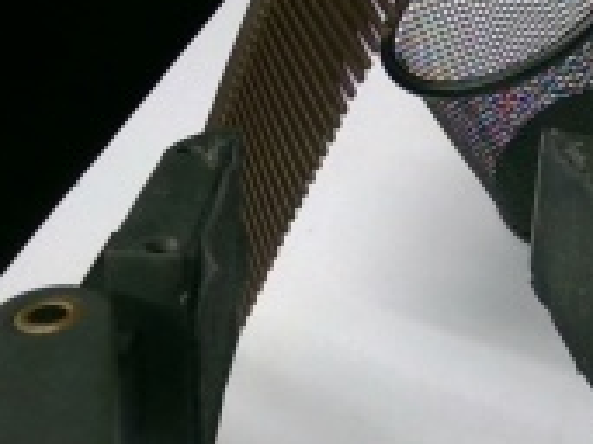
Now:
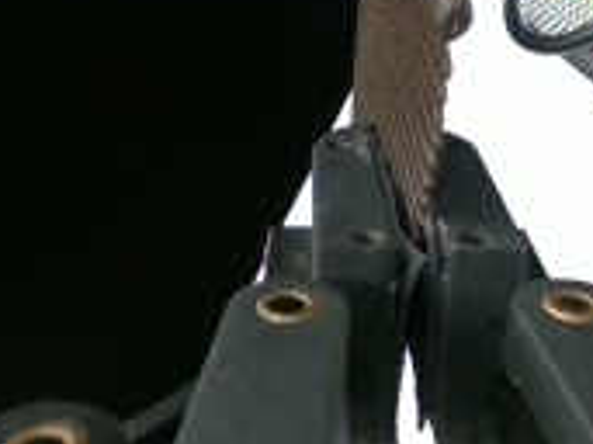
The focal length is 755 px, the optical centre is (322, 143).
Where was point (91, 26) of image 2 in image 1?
out of view
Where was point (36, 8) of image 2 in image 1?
out of view
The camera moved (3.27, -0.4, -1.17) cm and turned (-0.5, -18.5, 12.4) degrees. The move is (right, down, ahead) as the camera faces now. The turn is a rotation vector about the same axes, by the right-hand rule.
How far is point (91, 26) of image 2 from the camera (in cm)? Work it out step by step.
In image 1: out of view, so can't triangulate
Depth by eye ~ 119.7 cm
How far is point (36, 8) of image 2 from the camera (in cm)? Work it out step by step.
In image 1: out of view, so can't triangulate
Depth by eye ~ 115.7 cm
